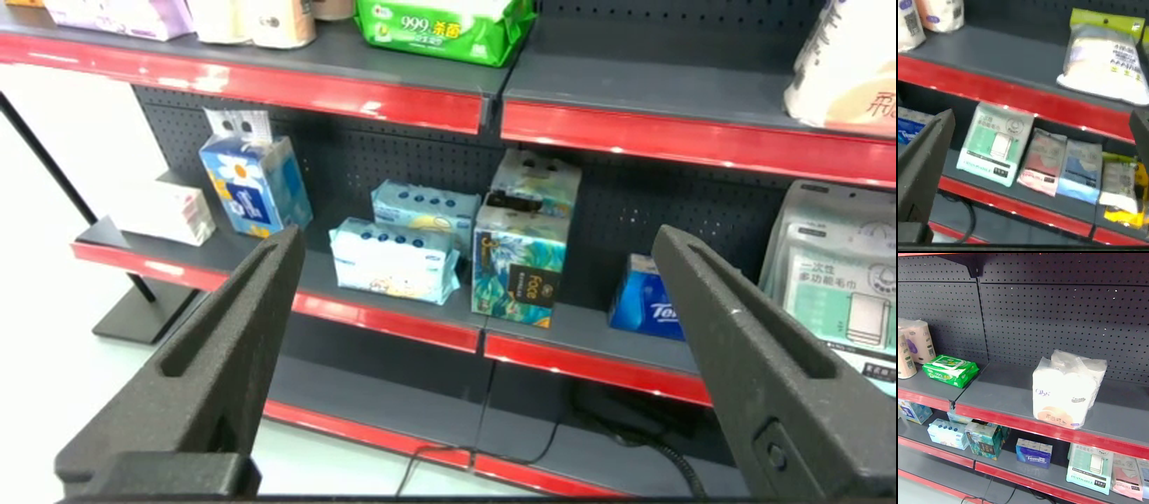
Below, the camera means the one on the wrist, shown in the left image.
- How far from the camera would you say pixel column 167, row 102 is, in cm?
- 91.7 centimetres
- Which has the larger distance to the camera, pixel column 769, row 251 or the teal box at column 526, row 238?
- pixel column 769, row 251
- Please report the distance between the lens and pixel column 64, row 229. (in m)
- 1.702 metres
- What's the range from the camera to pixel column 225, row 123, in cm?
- 80.8 centimetres
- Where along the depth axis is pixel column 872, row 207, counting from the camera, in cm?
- 69.5 centimetres
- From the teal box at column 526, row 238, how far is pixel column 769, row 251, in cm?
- 44.1 centimetres
